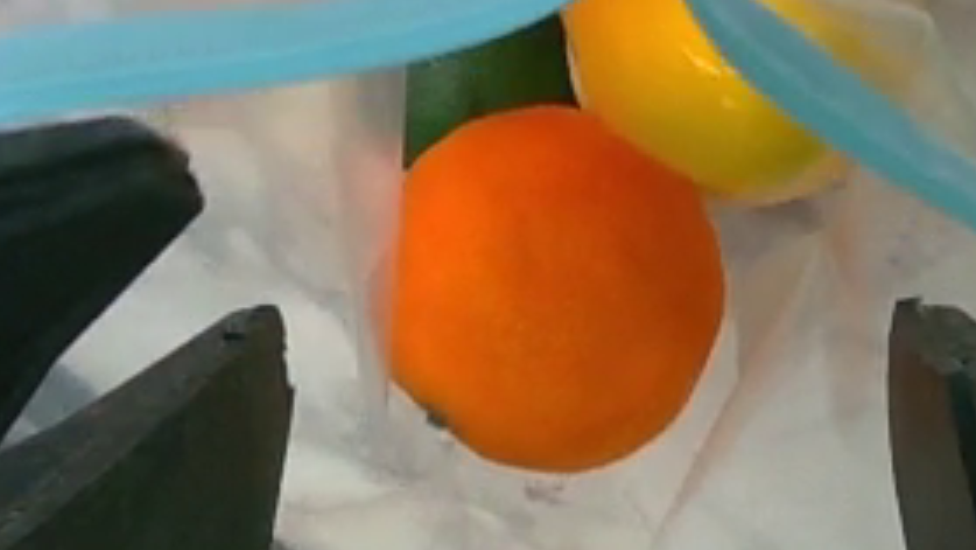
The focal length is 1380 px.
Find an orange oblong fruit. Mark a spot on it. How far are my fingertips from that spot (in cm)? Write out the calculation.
Where the fingertips would meet: pixel (593, 341), depth ≈ 14.9 cm
Orange oblong fruit: pixel (554, 292), depth ≈ 26.5 cm
Ahead = object depth - fingertip depth = 26.5 - 14.9 = 11.6 cm
Right of the fingertips ≈ -1.2 cm
Down from the fingertips ≈ 0.6 cm
Straight-line distance = sqrt(ahead^2 + right^2 + down^2) = sqrt(11.6^2 + (-1.2)^2 + 0.6^2) = 11.7 cm
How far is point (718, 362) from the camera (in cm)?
37.6
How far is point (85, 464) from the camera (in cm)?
9.8
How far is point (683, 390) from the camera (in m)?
0.28
